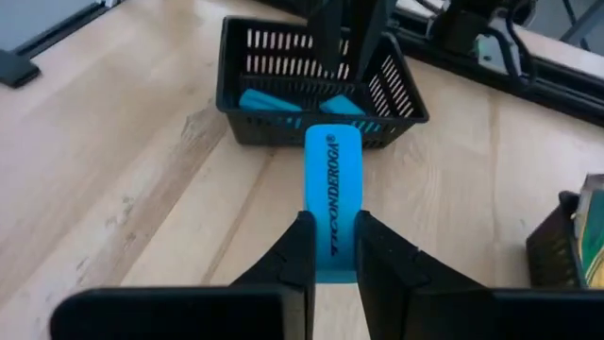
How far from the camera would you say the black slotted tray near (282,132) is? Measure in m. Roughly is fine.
0.24 meters
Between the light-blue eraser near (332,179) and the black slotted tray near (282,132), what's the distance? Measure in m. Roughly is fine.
0.14 meters
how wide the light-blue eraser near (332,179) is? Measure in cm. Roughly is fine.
2 centimeters
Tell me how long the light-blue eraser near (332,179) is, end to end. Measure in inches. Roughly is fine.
2 inches
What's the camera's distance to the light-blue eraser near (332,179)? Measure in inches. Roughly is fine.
4 inches
